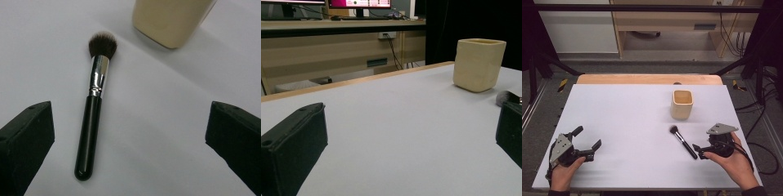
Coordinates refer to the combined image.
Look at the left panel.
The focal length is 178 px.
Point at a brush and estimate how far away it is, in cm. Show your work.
Position in the image: (94, 110)
Opposite edges: (87, 178), (104, 33)
Apparent size = √((104 − 87)² + (178 − 33)²) = 146 px
Actual size ≈ 15.3 cm
Distance = focal length × actual size / apparent size = 178 × 15.3 / 146 = 18.7 cm
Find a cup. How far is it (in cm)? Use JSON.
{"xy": [171, 20], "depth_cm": 19.3}
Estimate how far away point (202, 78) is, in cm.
22.0
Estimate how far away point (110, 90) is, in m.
0.203
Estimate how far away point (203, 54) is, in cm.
23.7
